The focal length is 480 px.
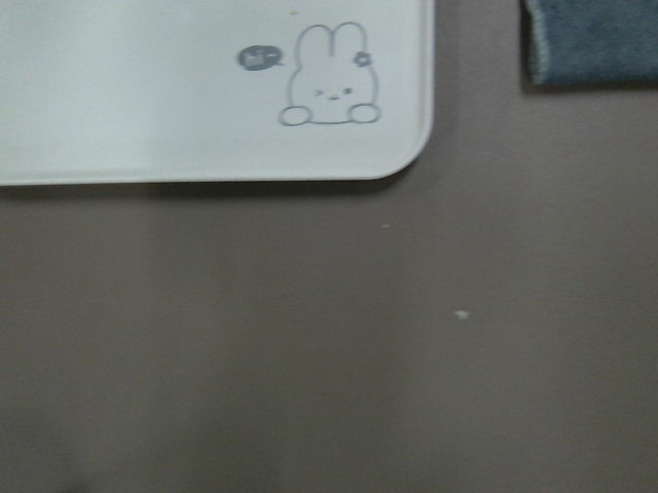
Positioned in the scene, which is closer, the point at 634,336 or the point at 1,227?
the point at 634,336

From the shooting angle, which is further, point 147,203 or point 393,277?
point 147,203

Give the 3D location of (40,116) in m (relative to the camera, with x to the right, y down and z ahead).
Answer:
(-0.189, -0.084, 0.309)

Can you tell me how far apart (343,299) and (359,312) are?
0.012 metres

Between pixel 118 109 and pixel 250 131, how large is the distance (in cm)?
8.9

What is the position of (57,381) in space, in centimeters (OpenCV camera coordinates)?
(-16.9, 8.4, 29.3)

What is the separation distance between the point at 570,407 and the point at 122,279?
0.268m

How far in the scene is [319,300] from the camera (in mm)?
278

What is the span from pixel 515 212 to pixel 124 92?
0.251 m

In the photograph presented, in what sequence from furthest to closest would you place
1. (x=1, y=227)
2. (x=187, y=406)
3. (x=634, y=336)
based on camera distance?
(x=1, y=227) > (x=187, y=406) > (x=634, y=336)

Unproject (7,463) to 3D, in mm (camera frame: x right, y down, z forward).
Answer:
(-199, 136, 292)

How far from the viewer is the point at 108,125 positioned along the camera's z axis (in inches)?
11.92

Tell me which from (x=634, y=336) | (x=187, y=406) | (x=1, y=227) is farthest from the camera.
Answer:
(x=1, y=227)

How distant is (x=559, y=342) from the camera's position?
25.9 centimetres

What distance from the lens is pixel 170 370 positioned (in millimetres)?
285

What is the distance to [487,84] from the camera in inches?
10.87

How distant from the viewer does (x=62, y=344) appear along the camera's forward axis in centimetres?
29.5

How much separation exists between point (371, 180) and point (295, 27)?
0.108 metres

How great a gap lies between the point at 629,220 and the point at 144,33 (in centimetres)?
31.3

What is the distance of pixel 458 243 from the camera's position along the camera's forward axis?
0.270 meters

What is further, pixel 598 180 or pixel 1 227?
pixel 1 227

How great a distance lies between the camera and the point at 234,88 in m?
0.295

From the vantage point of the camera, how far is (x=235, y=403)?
0.278m
